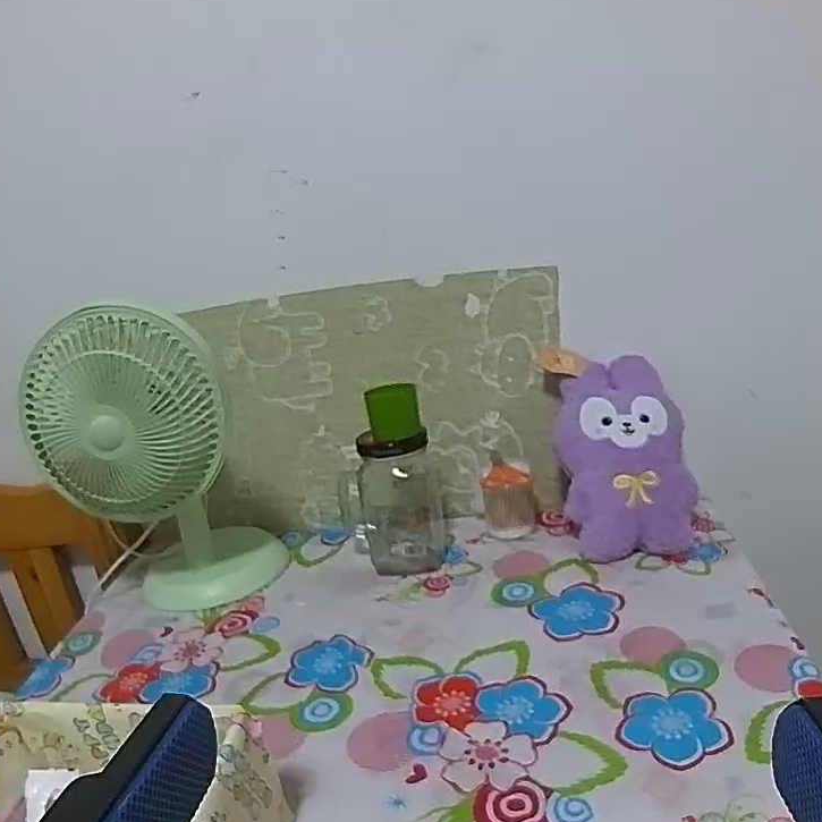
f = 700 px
Question: Should someone behind the camera, looking the same way, grab the purple plush with their left or right hand if they want to reach across their body?
Answer: Left.

Question: If this photo were mirrored horizontally, which would appear on the left, the purple plush or the green desk fan?
Answer: The purple plush.

Question: If this photo were placed immediately to the right of another photo, would the green desk fan be closer to the join than to this photo's outer edge?
Answer: Yes.

